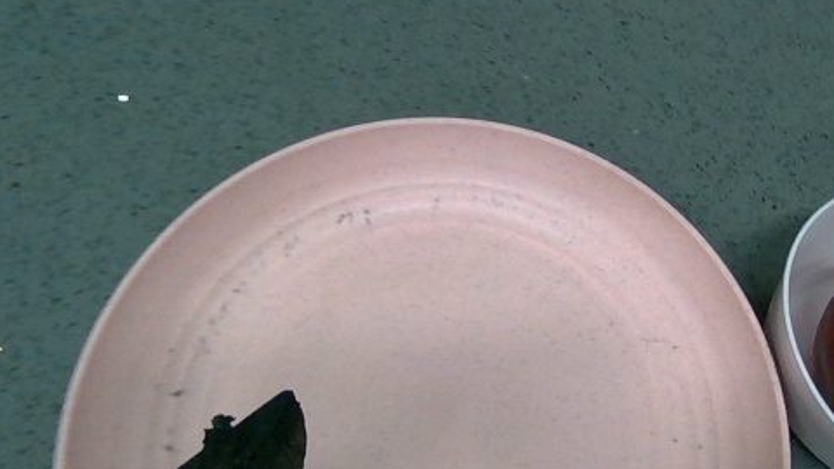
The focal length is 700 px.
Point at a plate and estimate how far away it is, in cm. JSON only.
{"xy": [522, 358], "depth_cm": 25.1}
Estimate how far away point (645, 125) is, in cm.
31.6
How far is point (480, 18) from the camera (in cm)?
33.3
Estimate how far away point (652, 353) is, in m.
0.26
